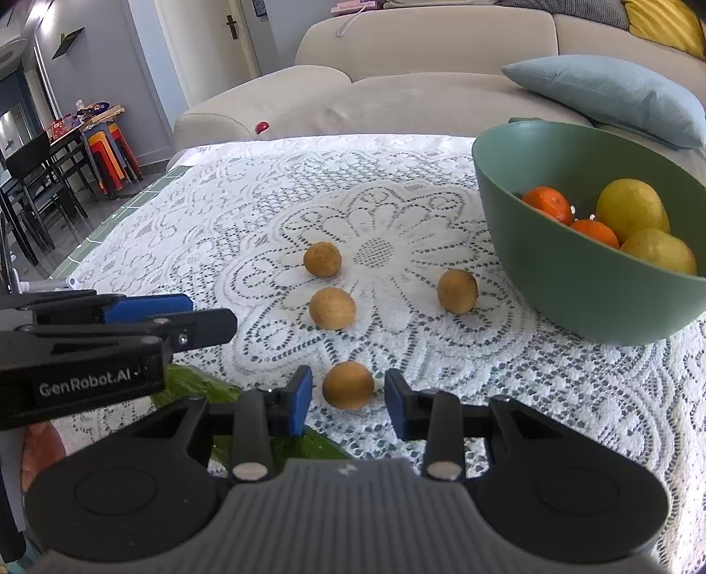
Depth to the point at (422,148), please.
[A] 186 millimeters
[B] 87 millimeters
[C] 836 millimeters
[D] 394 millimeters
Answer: [D]
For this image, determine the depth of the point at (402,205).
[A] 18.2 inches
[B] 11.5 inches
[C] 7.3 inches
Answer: [B]
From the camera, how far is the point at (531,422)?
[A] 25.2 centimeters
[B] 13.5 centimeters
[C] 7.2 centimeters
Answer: [C]
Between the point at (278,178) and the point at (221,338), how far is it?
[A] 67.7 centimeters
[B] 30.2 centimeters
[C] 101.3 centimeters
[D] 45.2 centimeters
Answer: [B]
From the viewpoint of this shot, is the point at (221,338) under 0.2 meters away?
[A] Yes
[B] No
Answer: [A]
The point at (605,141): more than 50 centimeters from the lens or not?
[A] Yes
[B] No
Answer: [B]
